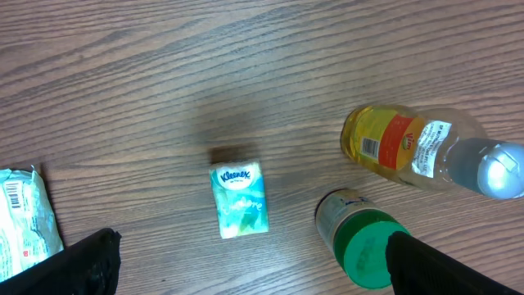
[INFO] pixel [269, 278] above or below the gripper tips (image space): below
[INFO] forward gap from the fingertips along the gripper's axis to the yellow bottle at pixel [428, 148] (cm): 8.2
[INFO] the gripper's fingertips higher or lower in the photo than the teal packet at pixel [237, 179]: lower
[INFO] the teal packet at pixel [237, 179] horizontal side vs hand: left
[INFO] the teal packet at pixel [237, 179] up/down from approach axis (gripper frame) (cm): down by 6.8
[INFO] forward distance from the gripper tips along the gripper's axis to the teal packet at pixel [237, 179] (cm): 15.4
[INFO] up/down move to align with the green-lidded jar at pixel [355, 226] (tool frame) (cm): down by 8.7
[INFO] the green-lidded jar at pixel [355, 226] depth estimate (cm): 22.8
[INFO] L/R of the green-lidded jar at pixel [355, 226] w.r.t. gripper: right
